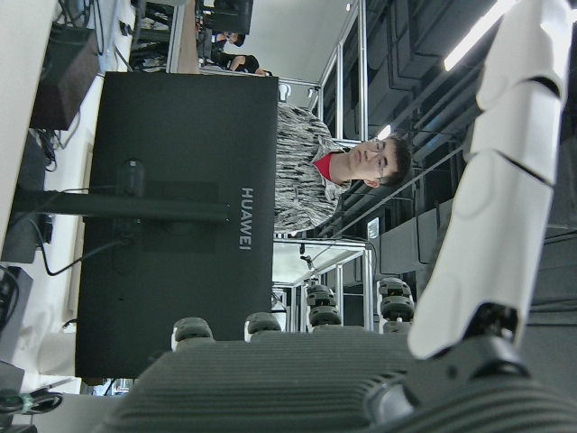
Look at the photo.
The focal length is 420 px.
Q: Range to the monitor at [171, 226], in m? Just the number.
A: 0.70
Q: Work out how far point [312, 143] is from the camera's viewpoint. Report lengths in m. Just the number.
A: 1.70
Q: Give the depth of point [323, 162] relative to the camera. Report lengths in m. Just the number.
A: 1.69
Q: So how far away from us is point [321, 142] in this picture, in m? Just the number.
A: 1.72
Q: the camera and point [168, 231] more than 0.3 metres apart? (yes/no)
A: yes
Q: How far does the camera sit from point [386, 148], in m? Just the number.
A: 1.60
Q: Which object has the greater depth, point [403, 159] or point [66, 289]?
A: point [403, 159]
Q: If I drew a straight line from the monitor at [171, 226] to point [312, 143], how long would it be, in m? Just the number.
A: 1.09
